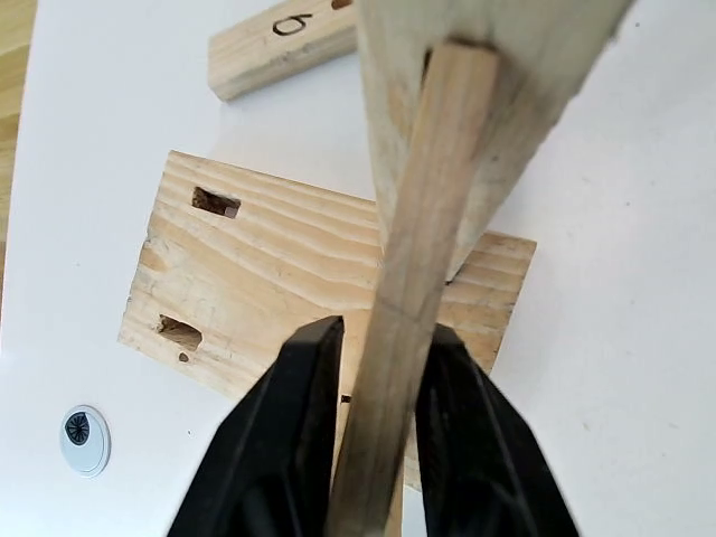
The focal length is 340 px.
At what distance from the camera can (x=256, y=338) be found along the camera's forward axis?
15.3 centimetres

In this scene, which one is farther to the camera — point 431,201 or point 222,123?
point 222,123

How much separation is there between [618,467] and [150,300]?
0.778 feet

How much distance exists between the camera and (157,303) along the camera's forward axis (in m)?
0.17

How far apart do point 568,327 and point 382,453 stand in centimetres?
13.1

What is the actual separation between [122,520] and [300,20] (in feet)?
1.11

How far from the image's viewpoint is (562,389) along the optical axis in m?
0.16

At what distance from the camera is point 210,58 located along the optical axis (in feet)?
0.67

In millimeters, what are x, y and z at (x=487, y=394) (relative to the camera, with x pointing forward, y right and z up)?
(64, 22, -19)

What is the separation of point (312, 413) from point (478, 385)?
0.03 m

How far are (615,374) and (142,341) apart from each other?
0.23m

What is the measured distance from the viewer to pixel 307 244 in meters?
0.15

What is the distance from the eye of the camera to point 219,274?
6.34 inches

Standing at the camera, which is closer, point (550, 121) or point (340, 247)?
point (550, 121)

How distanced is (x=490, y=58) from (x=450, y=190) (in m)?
0.02

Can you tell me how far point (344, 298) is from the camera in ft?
0.47

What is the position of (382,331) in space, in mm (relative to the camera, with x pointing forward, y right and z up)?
(65, 3, -7)

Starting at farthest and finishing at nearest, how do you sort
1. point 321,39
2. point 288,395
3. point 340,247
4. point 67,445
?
point 67,445 > point 321,39 > point 340,247 > point 288,395

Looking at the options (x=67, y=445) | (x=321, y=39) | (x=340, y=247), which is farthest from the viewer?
(x=67, y=445)

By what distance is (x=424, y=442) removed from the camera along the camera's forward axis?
2.83 inches

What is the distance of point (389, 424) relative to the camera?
0.214 feet

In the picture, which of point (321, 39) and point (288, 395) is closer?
point (288, 395)

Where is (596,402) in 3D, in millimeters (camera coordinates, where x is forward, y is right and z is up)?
(156, 105, -49)
